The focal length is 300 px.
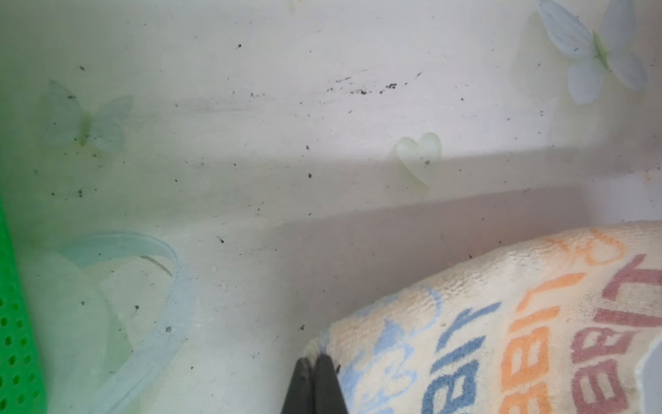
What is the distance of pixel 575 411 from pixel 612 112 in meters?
0.213

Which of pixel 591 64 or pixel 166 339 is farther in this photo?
pixel 591 64

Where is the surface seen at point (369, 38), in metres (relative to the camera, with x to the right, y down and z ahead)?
(0.024, -0.104, 0.198)

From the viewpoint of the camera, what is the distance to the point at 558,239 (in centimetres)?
16.7

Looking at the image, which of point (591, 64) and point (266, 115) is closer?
point (266, 115)

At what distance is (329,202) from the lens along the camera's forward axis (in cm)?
18.4

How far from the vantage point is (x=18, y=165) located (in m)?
0.141

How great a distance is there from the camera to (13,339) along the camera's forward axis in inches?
4.58

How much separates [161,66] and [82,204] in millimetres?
81

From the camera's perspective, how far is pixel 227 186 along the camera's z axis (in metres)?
0.168

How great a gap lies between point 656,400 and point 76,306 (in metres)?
0.407

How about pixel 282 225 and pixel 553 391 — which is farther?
pixel 553 391

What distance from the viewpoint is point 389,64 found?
0.201 meters

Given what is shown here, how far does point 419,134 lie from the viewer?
20.4 centimetres

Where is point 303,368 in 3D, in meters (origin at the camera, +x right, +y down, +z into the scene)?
(-0.008, 0.044, 0.086)

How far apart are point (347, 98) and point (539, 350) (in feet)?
0.636

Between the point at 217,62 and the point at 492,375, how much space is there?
241 millimetres

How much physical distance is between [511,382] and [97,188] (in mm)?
266

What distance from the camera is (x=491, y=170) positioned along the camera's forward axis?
0.219 m

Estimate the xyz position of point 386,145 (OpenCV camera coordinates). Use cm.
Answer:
(3.5, -3.7, 19.7)

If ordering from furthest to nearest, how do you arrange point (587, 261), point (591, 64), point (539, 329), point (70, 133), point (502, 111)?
point (591, 64)
point (502, 111)
point (539, 329)
point (587, 261)
point (70, 133)

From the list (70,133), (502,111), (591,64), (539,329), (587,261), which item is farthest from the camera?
(591,64)

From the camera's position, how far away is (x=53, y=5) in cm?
14.9
